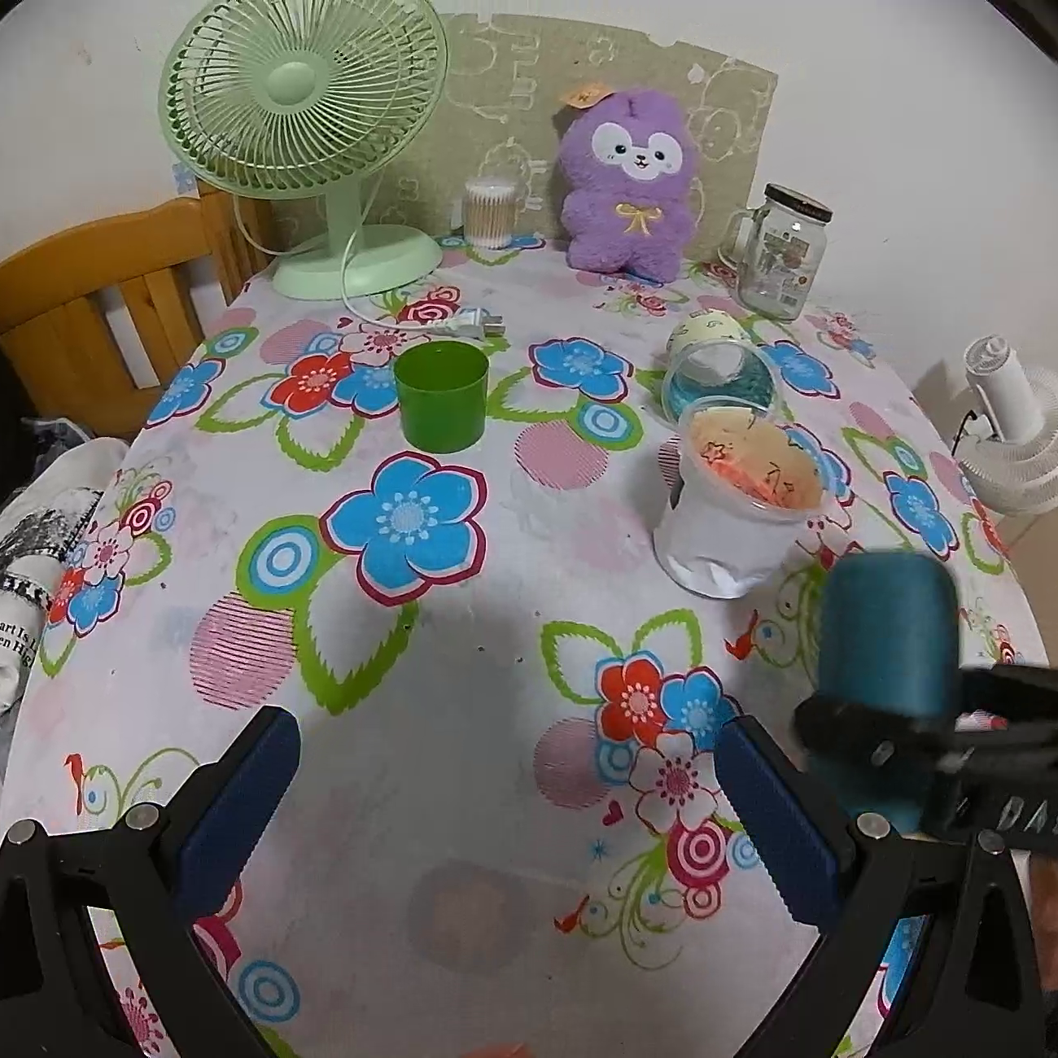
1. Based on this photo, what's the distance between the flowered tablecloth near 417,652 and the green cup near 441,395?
12.8 cm
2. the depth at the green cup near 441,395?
24.4 cm
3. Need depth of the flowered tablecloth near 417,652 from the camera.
21.3 cm
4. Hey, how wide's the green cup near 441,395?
4.8 cm
